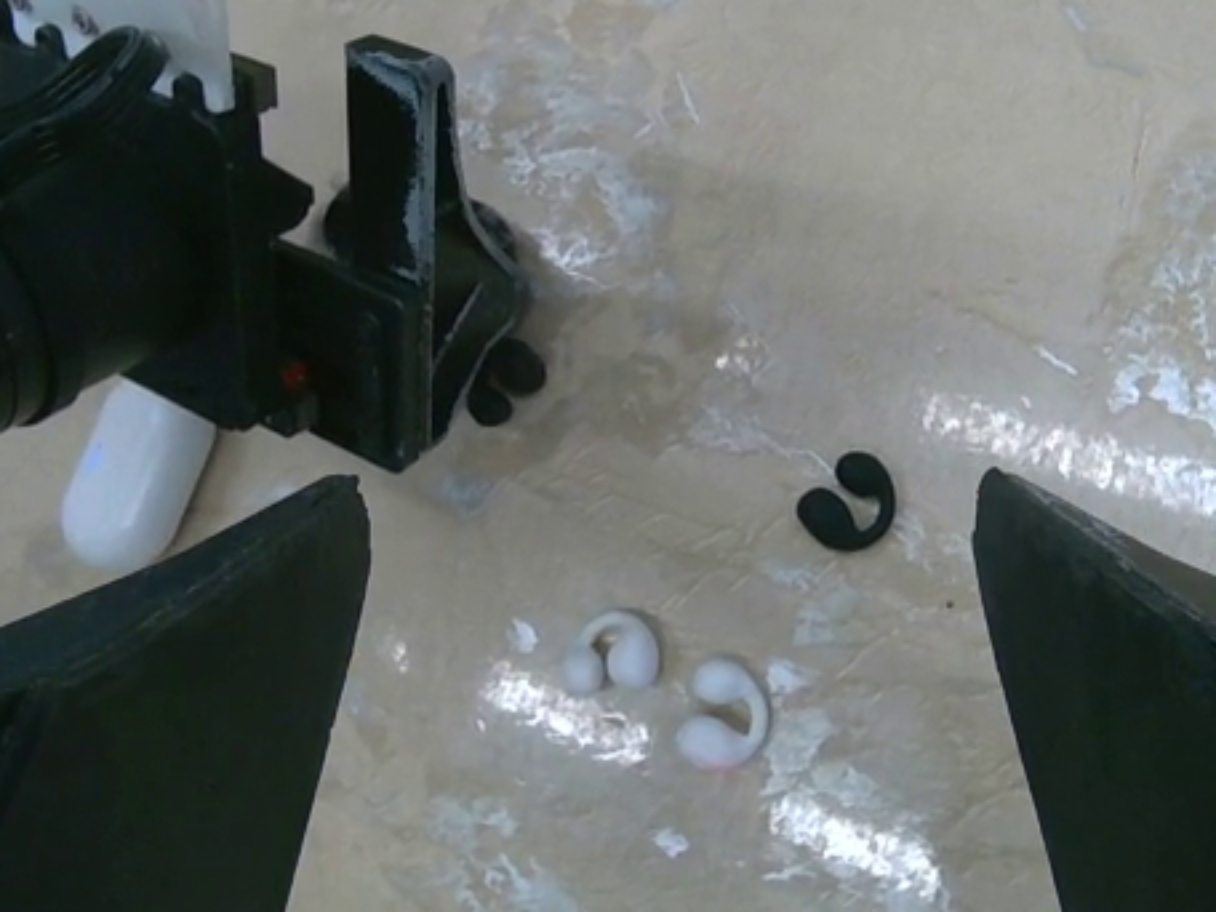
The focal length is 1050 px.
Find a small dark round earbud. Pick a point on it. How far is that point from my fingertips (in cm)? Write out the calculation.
Where the fingertips would meet: pixel (667, 497), depth ≈ 14.9 cm
Small dark round earbud: pixel (860, 473), depth ≈ 28.1 cm
Forward = object depth - fingertip depth = 28.1 - 14.9 = 13.2 cm
Right of the fingertips ≈ 5.0 cm
Down from the fingertips ≈ 0.9 cm
Total distance = √(forward² + right² + down²) = √(13.2² + 5.0² + 0.9²) = 14.1 cm
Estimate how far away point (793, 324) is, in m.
0.30
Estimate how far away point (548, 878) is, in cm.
29.0
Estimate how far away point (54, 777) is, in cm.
7.4
